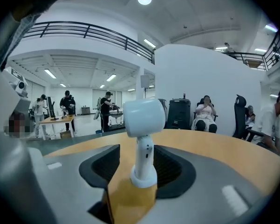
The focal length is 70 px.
Compute the depth of the point at (93, 69) in camera coordinates.

2.55 m.

Compute the depth of the point at (178, 131) in camera coordinates.

0.42 m.

Compute the depth of the point at (181, 86) in camera coordinates.

2.12 m.

